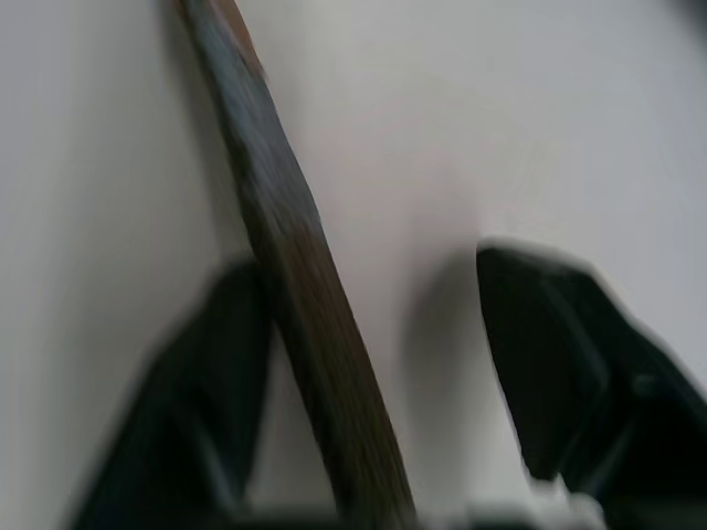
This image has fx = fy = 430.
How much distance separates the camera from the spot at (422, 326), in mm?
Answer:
100 millimeters
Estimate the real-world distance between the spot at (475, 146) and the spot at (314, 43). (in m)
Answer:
0.050 meters
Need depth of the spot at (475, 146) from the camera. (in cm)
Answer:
11.5 centimeters
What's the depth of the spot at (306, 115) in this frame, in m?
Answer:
0.106 meters
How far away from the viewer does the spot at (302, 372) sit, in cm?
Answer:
7.8 centimeters
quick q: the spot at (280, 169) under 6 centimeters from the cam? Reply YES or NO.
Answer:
NO
